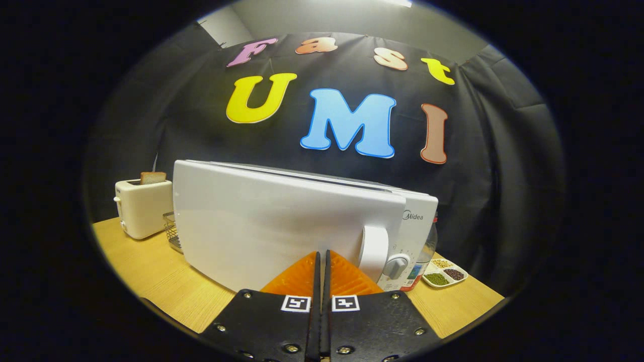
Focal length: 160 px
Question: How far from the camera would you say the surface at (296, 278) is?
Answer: roughly 94 mm

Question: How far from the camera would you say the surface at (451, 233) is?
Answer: roughly 541 mm

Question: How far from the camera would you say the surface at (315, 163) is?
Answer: roughly 552 mm

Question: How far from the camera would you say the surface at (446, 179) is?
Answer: roughly 539 mm

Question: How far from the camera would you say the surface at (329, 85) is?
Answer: roughly 531 mm

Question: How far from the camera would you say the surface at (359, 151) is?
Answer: roughly 538 mm

